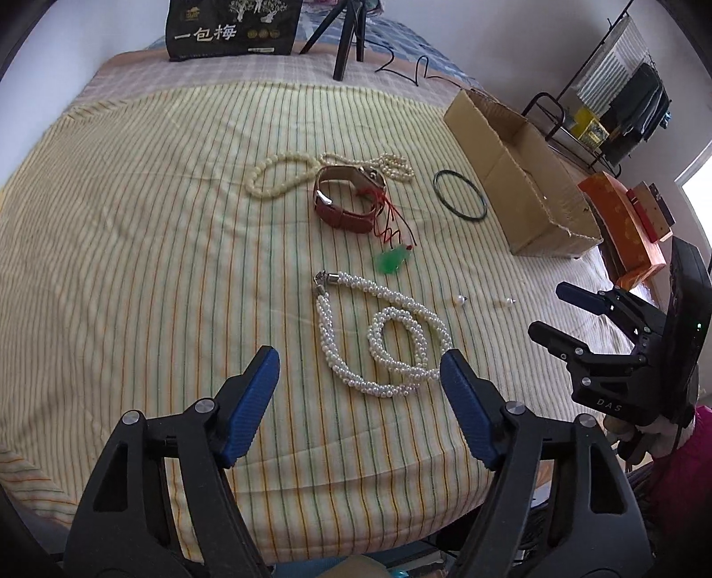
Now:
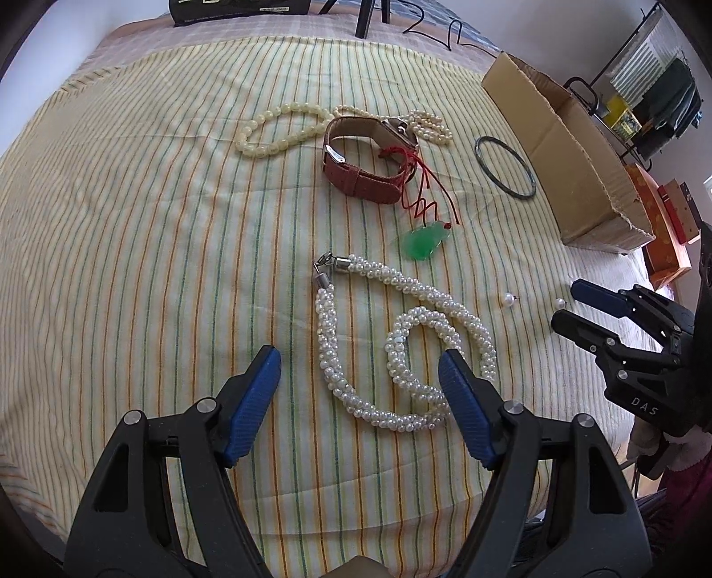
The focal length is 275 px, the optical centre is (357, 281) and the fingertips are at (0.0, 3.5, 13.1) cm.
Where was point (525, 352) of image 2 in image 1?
[478, 340]
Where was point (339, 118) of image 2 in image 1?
[325, 167]
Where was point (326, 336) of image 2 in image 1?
[325, 328]
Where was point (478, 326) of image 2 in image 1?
[435, 319]
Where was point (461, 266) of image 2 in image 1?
[421, 276]
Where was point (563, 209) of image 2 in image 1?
[511, 225]
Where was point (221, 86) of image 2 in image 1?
[225, 132]
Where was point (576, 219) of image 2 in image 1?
[522, 233]
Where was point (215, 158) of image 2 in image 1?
[230, 198]
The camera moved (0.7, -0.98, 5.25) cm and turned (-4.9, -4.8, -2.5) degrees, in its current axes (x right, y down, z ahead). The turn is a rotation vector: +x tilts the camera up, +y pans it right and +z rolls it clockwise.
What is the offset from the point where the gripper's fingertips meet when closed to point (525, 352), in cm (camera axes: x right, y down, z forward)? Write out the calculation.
Same point in image 1: (478, 340)
Lens distortion: too large to triangulate
Depth ≈ 14.3 cm
Right of the camera ≈ 10.5 cm
Down from the camera ≈ 4.5 cm
Offset = (right, down, depth) − fingertips = (10.5, 4.5, 14.3) − (0.0, 3.5, 13.1) = (10.5, 1.0, 1.2) cm
If I closed now, would that point be between the fingertips? no
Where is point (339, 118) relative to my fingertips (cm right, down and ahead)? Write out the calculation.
Same point in image 1: (325, 167)
Lens distortion: too large to triangulate
Depth ≈ 14.8 cm
Right of the camera ≈ -1.1 cm
Down from the camera ≈ -10.0 cm
Offset = (right, down, depth) − fingertips = (-1.1, -10.0, 14.8) − (0.0, 3.5, 13.1) = (-1.1, -13.5, 1.7) cm
If I closed now, would that point be between the fingertips? no
